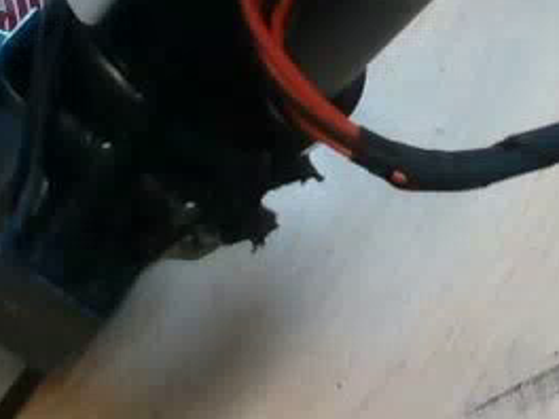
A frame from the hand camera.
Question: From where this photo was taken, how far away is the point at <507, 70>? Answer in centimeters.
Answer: 51.8 centimeters

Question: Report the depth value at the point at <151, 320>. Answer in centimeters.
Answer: 43.0 centimeters

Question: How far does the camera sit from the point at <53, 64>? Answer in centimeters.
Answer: 23.4 centimeters

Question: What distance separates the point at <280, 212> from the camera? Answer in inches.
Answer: 18.3 inches

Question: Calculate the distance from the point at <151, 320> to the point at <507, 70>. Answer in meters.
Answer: 0.187 meters

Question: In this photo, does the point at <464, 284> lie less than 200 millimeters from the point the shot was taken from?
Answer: no

